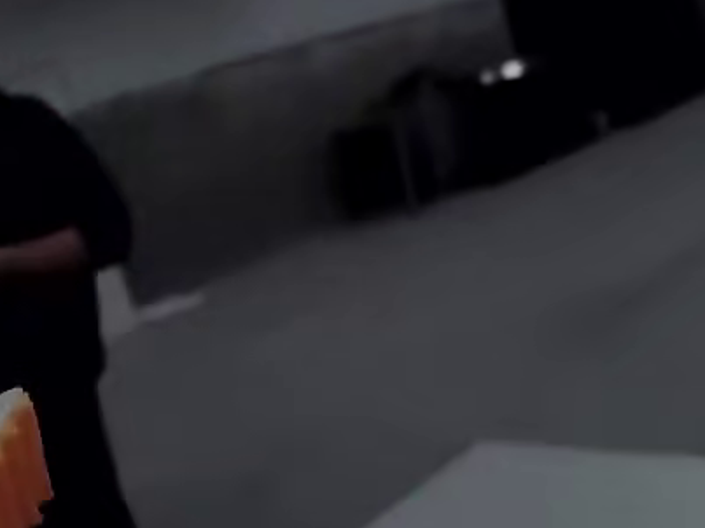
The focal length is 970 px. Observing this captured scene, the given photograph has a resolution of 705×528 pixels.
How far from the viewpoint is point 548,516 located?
3.674ft

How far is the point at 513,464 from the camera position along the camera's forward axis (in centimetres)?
128.6

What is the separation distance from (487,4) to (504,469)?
3995 millimetres

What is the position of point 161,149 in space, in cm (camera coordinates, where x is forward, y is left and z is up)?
(396.9, 80.3, 48.1)

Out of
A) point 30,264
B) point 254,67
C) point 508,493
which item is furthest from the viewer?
point 254,67

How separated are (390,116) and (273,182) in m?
0.691

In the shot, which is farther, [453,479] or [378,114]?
[378,114]

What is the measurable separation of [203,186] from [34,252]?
221.0cm

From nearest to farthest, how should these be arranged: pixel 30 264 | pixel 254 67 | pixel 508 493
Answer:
pixel 508 493
pixel 30 264
pixel 254 67

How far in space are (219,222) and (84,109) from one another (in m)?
0.818

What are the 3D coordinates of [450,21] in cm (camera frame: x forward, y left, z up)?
(475.9, -49.0, 123.2)

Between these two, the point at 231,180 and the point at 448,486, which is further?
the point at 231,180

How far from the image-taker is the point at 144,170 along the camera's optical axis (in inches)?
154.81

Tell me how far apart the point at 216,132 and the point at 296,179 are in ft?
1.550

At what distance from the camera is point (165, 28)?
12.787ft

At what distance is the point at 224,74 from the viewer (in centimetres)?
409.4

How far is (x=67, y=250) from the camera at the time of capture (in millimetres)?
1969

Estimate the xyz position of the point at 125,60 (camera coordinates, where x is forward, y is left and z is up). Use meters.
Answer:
(3.808, 0.943, 0.840)

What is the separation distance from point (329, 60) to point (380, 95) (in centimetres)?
33.1

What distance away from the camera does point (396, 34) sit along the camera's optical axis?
4587mm

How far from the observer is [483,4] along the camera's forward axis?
487.5cm

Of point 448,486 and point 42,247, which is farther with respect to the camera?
point 42,247

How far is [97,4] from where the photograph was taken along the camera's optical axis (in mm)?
3703
